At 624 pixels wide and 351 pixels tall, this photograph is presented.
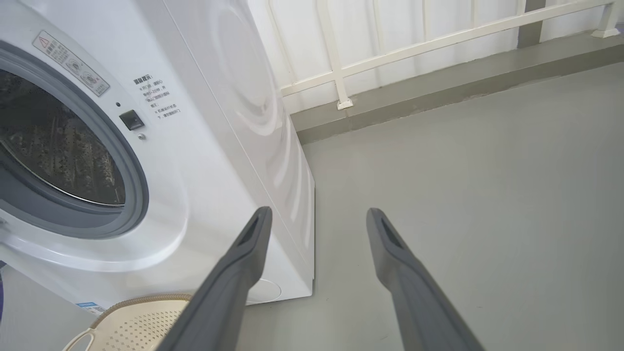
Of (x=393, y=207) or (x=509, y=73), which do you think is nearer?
(x=393, y=207)

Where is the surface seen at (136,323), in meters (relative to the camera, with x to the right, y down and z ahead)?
(-0.381, 0.324, 0.496)

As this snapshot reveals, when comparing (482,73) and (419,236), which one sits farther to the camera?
(482,73)

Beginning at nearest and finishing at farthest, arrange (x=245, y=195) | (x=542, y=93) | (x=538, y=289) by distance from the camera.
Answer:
(x=245, y=195)
(x=538, y=289)
(x=542, y=93)

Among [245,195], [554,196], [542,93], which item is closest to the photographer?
[245,195]

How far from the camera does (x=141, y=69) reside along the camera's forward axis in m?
0.230

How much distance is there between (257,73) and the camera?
0.473m

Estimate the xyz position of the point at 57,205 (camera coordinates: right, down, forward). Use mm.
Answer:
(-468, 57, 415)

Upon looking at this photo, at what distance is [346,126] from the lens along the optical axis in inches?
39.10

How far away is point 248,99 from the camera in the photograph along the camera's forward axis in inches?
15.64

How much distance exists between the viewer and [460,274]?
43.6cm

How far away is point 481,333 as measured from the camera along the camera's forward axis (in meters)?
0.354

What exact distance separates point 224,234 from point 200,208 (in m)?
0.059

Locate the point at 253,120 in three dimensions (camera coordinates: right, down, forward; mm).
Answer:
(-98, -91, 399)

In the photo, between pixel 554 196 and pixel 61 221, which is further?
pixel 554 196

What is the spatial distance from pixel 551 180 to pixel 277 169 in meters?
0.624

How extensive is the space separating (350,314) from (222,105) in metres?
0.423

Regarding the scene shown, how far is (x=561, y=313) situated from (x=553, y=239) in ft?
0.481

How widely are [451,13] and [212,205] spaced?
1103 mm

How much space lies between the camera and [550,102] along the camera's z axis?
771 mm

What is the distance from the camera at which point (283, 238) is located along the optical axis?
0.407 m

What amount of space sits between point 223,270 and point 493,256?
21.36 inches

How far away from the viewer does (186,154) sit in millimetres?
286
